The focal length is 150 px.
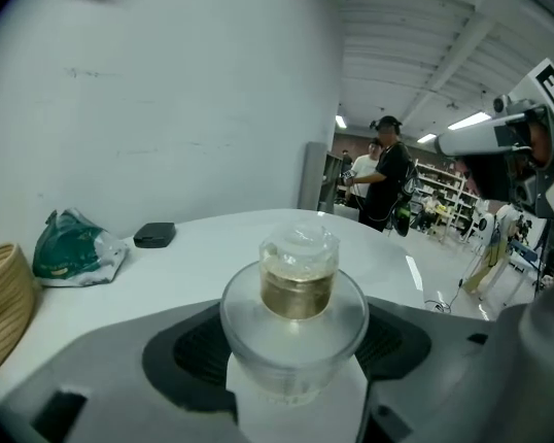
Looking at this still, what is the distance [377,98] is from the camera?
2334 millimetres

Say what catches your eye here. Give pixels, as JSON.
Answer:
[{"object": "small clear bottle", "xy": [296, 314]}]

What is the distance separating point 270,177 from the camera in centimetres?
71.7

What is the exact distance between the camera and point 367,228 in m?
0.42

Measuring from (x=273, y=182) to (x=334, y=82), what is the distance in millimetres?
1270

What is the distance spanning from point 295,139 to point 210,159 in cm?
57.4

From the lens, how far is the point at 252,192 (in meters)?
0.63

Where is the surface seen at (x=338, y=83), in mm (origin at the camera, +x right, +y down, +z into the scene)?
(600, -1423, 1215)

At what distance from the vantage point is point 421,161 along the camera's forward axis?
10.119 feet

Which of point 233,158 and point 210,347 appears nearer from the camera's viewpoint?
point 210,347

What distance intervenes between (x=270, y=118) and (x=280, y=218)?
44.1 cm

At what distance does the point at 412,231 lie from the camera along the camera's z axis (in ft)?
9.41

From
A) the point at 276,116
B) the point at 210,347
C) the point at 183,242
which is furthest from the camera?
the point at 276,116

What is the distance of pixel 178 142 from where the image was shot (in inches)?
12.52

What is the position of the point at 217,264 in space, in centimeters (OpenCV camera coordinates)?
(-9.5, 6.8, 23.7)

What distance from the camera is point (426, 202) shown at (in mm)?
2895

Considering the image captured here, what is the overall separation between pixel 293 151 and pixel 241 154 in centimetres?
43.7

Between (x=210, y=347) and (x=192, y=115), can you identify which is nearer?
(x=210, y=347)
